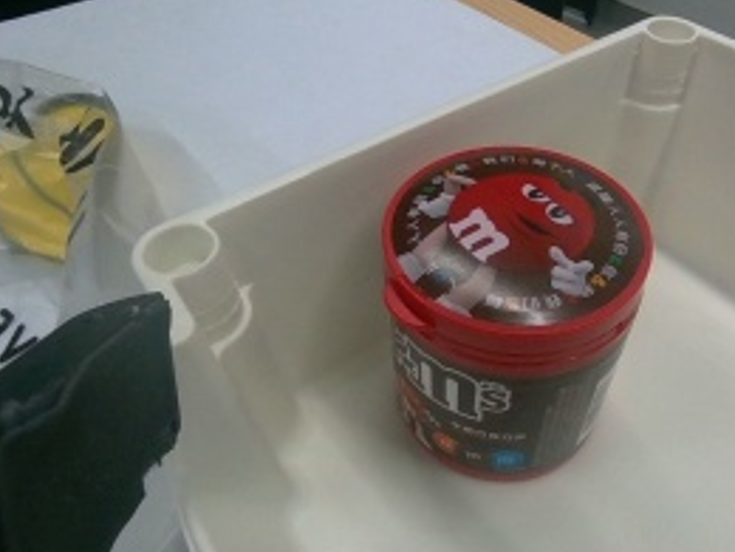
Query: Depth reading at the tub at pixel (x=518, y=309)? Not visible? Then just say 'can't see it'.
Result: Approx. 127 mm.
Query: Is the spot at pixel (x=238, y=125) at a shallower depth than the spot at pixel (x=473, y=253)?
Result: No.
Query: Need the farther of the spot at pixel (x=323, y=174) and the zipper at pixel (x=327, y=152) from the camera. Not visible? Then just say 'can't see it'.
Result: can't see it
